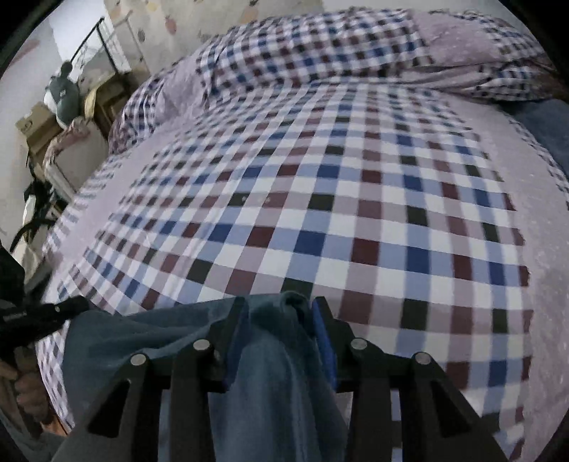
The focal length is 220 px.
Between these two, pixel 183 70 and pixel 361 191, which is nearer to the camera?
pixel 361 191

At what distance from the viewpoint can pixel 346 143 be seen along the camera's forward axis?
0.272m

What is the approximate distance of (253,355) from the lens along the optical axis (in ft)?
0.435

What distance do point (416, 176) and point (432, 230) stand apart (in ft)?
0.262

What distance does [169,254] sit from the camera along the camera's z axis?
0.789 feet

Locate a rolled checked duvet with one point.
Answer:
(320, 53)

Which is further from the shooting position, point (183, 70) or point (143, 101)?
point (143, 101)

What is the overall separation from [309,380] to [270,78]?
2.143ft

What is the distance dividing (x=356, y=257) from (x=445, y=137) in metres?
0.278

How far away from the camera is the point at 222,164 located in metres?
0.328

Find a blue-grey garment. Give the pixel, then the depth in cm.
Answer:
[142,337], 15.6 cm

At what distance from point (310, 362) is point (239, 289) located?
3.49 inches

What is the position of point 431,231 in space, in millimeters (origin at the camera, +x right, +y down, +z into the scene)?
(144, -14, 174)

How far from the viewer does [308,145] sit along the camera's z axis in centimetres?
28.7

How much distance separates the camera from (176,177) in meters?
0.359

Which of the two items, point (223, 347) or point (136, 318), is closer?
point (223, 347)

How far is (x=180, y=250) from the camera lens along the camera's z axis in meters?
0.238

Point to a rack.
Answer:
(107, 44)

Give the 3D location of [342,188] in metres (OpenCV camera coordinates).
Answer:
(0.066, -0.062, 0.225)

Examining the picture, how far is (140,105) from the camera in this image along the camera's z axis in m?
0.587
